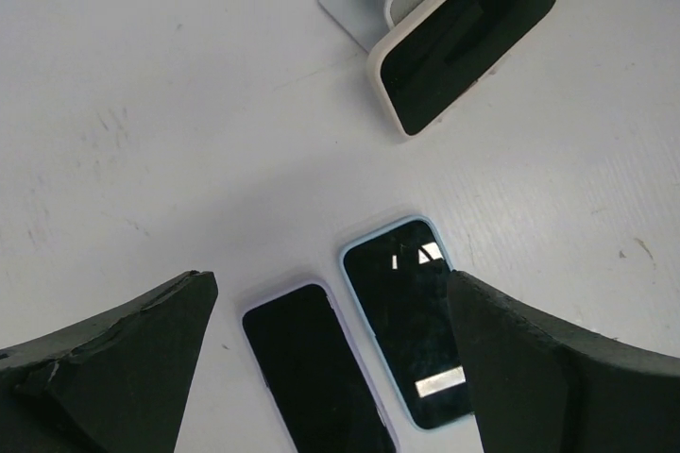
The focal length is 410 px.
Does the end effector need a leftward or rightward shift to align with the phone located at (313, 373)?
Left
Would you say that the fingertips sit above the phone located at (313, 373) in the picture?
Yes
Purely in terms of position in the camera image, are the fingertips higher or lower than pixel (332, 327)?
Higher
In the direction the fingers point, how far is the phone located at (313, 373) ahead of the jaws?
~3.2 centimetres
